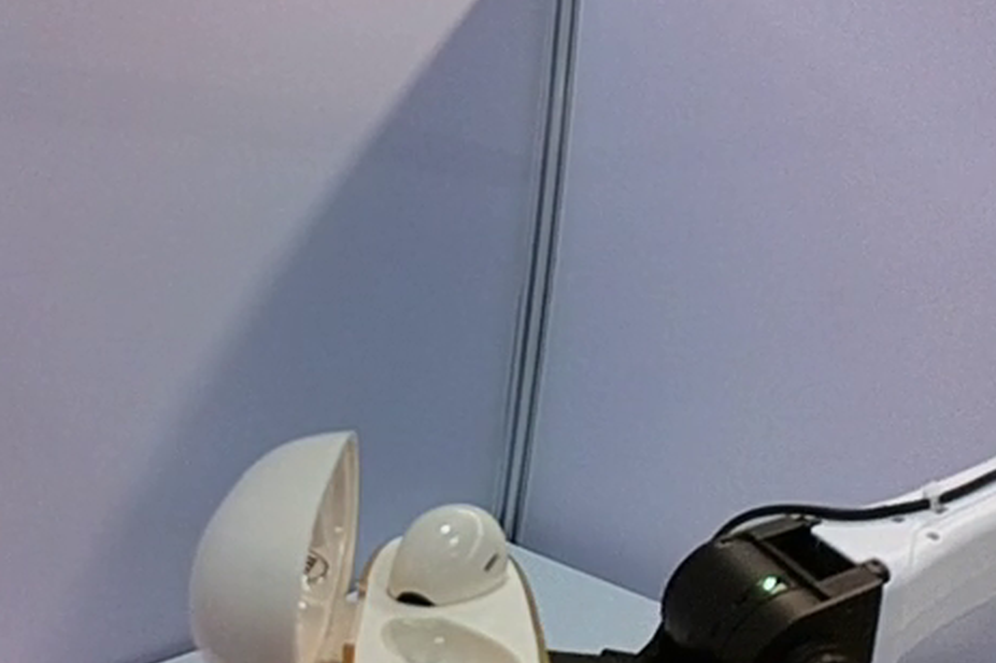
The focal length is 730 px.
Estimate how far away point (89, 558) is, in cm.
55.6
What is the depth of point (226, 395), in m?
0.641
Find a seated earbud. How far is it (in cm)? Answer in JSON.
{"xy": [452, 549], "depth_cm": 8.2}
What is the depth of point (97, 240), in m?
0.516
